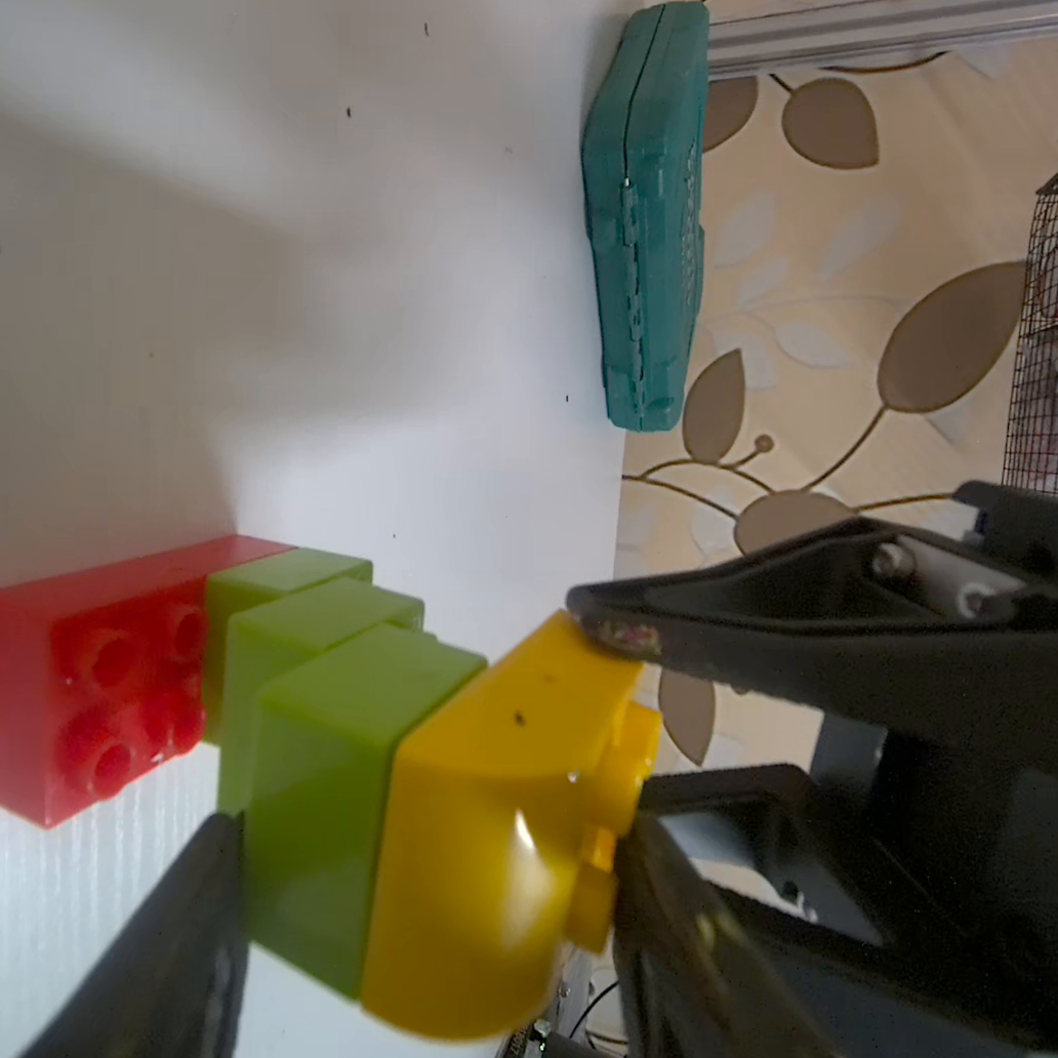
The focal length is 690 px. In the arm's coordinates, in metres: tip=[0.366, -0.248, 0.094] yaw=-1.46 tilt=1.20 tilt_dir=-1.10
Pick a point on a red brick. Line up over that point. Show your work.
Red brick: at (90, 680)
Where the gripper would land: (433, 850)
Offset right in the picture ≈ -0.008 m
Offset up in the picture ≈ 0.018 m
Picture right, in the arm's axes = (cos(yaw), sin(yaw)) = (cos(-1.46), sin(-1.46)) = (0.111, -0.994)
Picture up, in the arm's axes = (-sin(yaw), cos(yaw)) = (0.994, 0.111)
Move = offset right · picture right + offset up · picture up = -0.008 · (0.111, -0.994) + 0.018 · (0.994, 0.111) = (0.017, 0.010) m
Target = tip + move = (0.366, -0.248) + (0.017, 0.010) = (0.383, -0.238) m
Length of the move = √(0.017² + 0.010²) = 0.01972 m
Lined up already (within 0.02 m)? 0.01972 < 0.02, so yes
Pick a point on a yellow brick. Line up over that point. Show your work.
Yellow brick: at (496, 827)
Where the gripper would land: (433, 850)
Offset right in the picture ≈ -0.014 m, after correcting for the viewing angle (in raw pixels, the point is right of the landing spot)
Offset up in the picture ≈ 0.016 m
Picture right, in the arm's axes = (cos(yaw), sin(yaw)) = (cos(-1.46), sin(-1.46)) = (0.111, -0.994)
Picture up, in the arm's axes = (-sin(yaw), cos(yaw)) = (0.994, 0.111)
Move = offset right · picture right + offset up · picture up = -0.014 · (0.111, -0.994) + 0.016 · (0.994, 0.111) = (0.014, 0.016) m
Target = tip + move = (0.366, -0.248) + (0.014, 0.016) = (0.380, -0.232) m
Length of the move = √(0.014² + 0.016²) = 0.021 m
Lined up already (within 0.02 m)? 0.021 ≥ 0.02, so no
